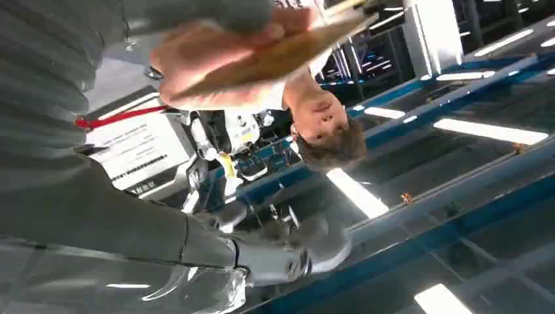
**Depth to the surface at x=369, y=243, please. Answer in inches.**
~92.2 in

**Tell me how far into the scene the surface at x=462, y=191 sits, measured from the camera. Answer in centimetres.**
~223.4 cm

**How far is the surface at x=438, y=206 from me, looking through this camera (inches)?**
~89.2 in

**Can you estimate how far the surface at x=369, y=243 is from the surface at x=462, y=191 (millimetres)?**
~843 mm

